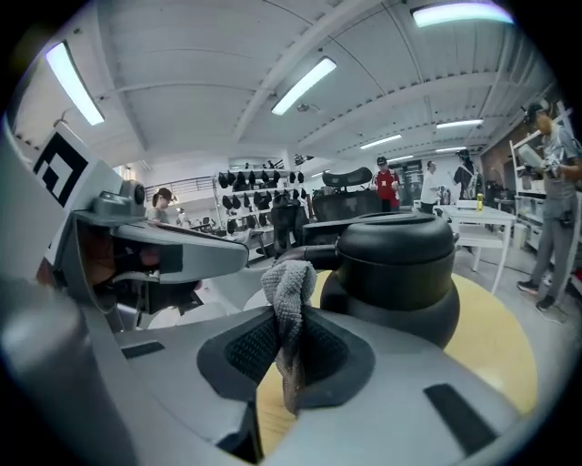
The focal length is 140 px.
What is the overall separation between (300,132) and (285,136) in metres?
0.39

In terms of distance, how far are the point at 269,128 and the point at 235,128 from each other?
2.513ft

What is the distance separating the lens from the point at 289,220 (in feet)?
5.86

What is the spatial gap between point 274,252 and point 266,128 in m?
2.74

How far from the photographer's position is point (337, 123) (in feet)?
8.47

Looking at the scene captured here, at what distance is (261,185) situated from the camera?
2758 mm

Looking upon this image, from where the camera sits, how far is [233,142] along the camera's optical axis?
8.691 feet

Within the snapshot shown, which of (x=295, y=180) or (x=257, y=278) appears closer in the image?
(x=257, y=278)

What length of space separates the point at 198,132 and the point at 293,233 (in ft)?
9.00

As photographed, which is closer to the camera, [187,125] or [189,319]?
[189,319]

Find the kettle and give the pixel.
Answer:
(396, 278)

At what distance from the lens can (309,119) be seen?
98.09 inches

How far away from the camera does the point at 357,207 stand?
2.969 feet

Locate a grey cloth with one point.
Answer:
(289, 309)

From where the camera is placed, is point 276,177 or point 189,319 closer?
point 189,319

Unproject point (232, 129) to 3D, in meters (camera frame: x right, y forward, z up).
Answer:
(-1.234, 2.339, 2.216)

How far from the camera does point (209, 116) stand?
174.4 centimetres

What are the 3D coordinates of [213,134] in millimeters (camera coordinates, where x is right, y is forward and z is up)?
(-1633, 2270, 2118)

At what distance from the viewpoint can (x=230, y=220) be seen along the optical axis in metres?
2.27
